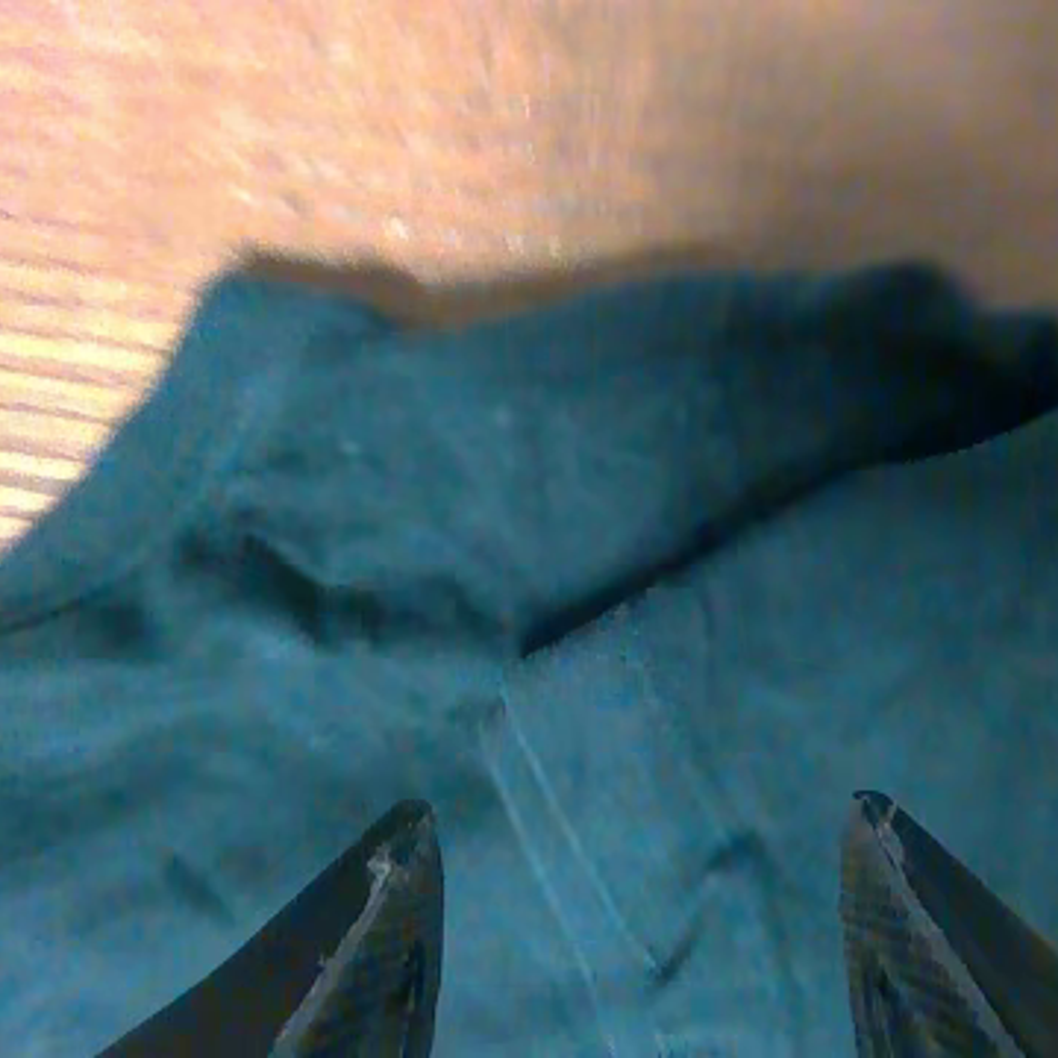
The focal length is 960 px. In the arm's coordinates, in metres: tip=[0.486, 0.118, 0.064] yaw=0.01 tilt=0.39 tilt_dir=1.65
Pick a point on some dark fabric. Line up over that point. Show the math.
Dark fabric: pixel (606, 571)
Going straight down, the gripper lands at: (647, 706)
Offset right in the picture ≈ -0.007 m
Offset up in the picture ≈ 0.024 m
Picture right, in the arm's axes = (cos(yaw), sin(yaw)) = (cos(0.01), sin(0.01)) = (1.000, 0.010)
Picture up, in the arm's axes = (-sin(yaw), cos(yaw)) = (-0.010, 1.000)
Move = offset right × picture right + offset up × picture up = -0.007 × (1.000, 0.010) + 0.024 × (-0.010, 1.000) = (-0.007, 0.024) m
Target = tip + move = (0.486, 0.118) + (-0.007, 0.024) = (0.479, 0.142) m
Length of the move = √((-0.007)² + 0.024²) = 0.025 m
Lined up already (within 0.02 m)? 0.025 ≥ 0.02, so no
